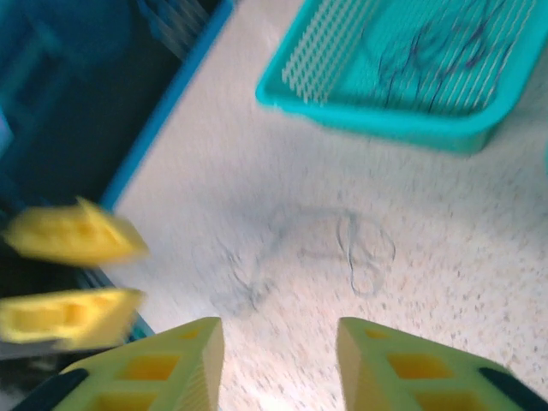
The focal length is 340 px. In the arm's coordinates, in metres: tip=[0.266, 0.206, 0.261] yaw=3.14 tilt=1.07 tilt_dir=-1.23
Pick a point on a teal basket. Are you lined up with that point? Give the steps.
Teal basket: at (429, 73)
Where the gripper would land if lowered straight down: (437, 373)
Error right in the image ~ 0.066 m, after correcting for the viewing angle (in raw pixels, the point is left of the landing spot)
Error up in the image ~ 0.312 m
Image right, in the arm's axes = (cos(yaw), sin(yaw)) = (cos(3.14), sin(3.14)) = (-1.000, 0.002)
Image up, in the arm's axes = (-sin(yaw), cos(yaw)) = (-0.002, -1.000)
Move = error right * image right + error up * image up = 0.066 * (-1.000, 0.002) + 0.312 * (-0.002, -1.000) = (-0.067, -0.312) m
Goal = tip + move = (0.266, 0.206) + (-0.067, -0.312) = (0.199, -0.106) m
Distance to move = sqrt((-0.067)**2 + (-0.312)**2) = 0.319 m
Lined up (within 0.02 m)? 0.319 >= 0.02, so no
